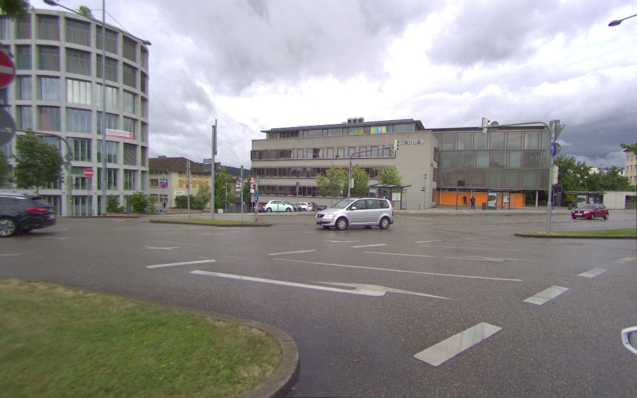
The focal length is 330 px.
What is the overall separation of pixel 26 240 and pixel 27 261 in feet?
11.7

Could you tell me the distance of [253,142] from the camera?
62.9 m

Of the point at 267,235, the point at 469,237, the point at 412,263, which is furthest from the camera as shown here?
the point at 469,237

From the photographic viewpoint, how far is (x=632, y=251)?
10297mm

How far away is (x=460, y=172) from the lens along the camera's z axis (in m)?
59.9

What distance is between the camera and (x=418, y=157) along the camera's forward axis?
4960 cm

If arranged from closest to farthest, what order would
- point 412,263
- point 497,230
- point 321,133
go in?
1. point 412,263
2. point 497,230
3. point 321,133

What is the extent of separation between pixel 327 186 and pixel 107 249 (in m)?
31.3

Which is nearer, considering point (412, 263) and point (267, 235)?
point (412, 263)

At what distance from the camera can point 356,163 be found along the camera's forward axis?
45312 millimetres

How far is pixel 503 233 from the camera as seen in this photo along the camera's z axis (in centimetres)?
1484

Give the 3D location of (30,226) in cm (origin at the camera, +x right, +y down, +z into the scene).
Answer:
(-1010, 84, 1134)

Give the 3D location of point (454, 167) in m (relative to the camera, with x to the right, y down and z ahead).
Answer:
(24.82, -6.09, 60.67)

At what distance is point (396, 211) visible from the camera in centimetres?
1782

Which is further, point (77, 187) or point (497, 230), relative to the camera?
point (77, 187)

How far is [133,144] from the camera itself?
48.7 m

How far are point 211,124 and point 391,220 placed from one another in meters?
11.3

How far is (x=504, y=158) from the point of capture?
58.3 m

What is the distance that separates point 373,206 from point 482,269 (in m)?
10.3

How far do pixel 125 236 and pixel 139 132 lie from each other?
44795 millimetres

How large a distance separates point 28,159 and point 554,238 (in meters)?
35.2

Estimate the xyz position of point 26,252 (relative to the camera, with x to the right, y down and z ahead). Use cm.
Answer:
(-711, 119, 787)
